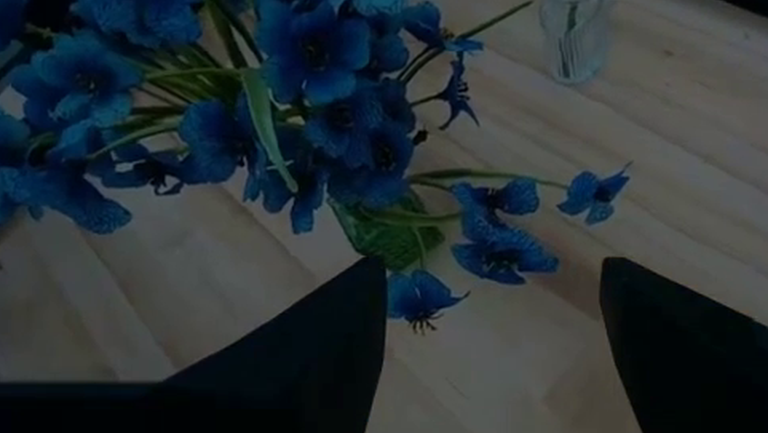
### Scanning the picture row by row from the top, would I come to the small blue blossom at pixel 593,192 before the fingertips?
Yes.

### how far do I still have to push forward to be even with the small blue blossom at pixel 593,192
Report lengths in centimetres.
Something like 11.6 centimetres.

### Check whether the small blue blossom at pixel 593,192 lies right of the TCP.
yes

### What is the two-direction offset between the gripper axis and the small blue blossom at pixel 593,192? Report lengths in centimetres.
The gripper should go 5.2 centimetres right and 2.6 centimetres down.

